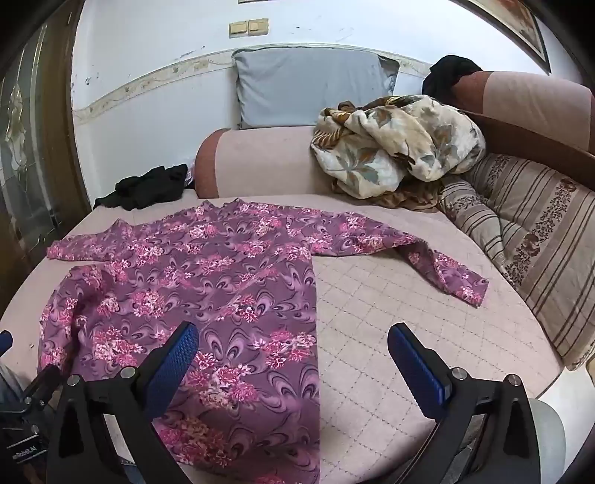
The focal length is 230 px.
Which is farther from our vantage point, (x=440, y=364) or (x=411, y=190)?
(x=411, y=190)

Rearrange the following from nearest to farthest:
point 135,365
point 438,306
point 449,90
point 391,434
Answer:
1. point 391,434
2. point 135,365
3. point 438,306
4. point 449,90

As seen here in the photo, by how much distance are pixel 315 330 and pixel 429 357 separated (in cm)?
19.3

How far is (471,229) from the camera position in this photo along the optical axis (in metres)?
0.435

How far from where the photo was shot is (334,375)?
8.46 inches

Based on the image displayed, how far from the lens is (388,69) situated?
0.651m

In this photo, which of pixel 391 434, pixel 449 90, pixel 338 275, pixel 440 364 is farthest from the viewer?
pixel 449 90

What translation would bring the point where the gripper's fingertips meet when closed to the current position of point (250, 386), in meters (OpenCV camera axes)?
(-0.044, 0.092, 0.070)

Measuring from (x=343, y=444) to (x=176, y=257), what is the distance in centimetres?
38.5

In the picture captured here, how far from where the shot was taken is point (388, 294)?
31.3 cm

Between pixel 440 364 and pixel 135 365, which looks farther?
pixel 135 365

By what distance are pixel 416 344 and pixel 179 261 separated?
39.2 cm

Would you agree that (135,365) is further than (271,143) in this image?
No

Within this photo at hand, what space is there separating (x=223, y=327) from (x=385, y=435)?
0.672 feet

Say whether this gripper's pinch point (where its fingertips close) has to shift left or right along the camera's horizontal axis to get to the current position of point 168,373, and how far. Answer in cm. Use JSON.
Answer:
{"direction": "left", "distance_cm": 5.0}

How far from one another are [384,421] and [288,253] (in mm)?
268

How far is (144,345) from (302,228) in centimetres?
35.3

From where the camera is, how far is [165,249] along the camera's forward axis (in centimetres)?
38.4

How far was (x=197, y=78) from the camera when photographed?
2.287ft

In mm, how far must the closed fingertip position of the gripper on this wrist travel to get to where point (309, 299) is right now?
179

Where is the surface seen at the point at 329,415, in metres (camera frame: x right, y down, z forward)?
(0.034, 0.152, 0.180)

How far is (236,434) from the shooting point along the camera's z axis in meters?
0.159

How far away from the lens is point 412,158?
1.560ft

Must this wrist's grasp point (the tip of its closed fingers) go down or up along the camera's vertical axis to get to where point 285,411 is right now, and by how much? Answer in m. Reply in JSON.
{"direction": "down", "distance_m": 0.108}

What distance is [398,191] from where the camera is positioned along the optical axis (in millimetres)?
552

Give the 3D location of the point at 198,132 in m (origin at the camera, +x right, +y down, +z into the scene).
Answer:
(-0.420, -0.549, 0.846)

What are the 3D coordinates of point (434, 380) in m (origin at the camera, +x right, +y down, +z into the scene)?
(0.049, 0.043, 0.060)
